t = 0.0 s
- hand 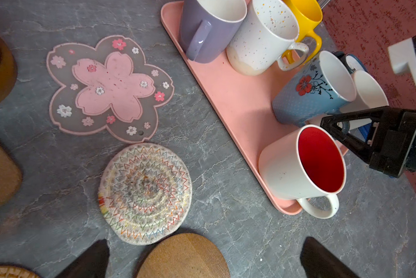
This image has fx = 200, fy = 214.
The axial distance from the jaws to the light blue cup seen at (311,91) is 8.4 inches.
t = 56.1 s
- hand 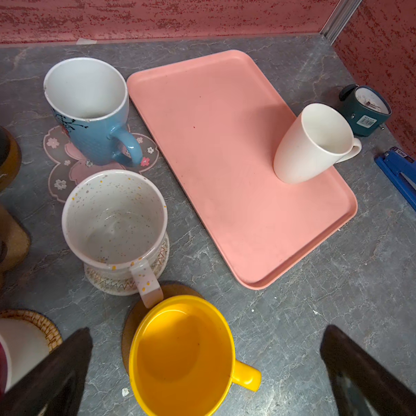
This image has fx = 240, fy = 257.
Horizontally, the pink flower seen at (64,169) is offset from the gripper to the left.
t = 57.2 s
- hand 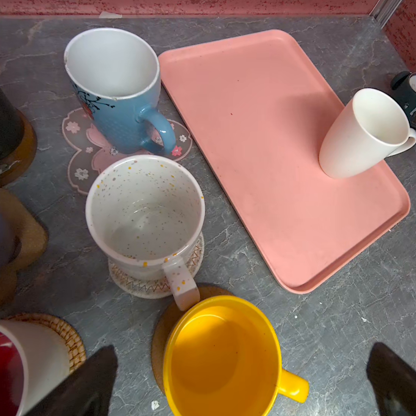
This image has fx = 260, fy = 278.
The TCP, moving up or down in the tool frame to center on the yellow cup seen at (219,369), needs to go 6.1 inches down.
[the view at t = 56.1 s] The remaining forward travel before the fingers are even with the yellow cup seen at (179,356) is 4.0 inches.
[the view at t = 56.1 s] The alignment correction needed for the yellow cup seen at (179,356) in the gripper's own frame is 1.1 inches to the left and 6.6 inches down.
